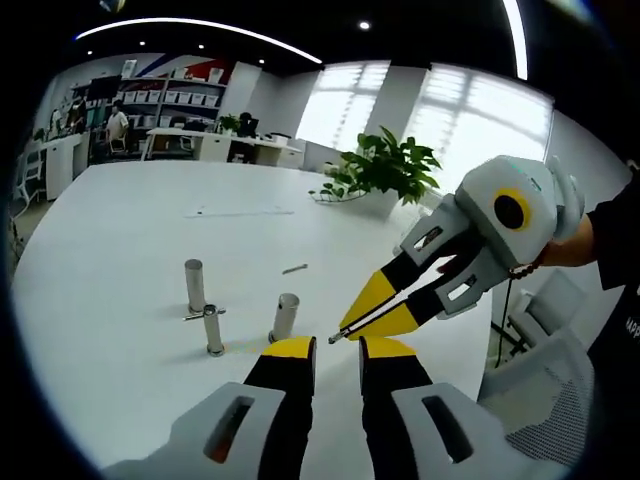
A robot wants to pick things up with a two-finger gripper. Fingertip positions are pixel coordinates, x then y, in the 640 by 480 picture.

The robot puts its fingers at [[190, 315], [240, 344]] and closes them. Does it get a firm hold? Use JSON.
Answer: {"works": true}

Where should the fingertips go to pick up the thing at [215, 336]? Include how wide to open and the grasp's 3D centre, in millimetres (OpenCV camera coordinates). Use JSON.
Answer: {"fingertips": [[205, 345], [219, 318]], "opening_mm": 35, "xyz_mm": [-108, 79, 157]}

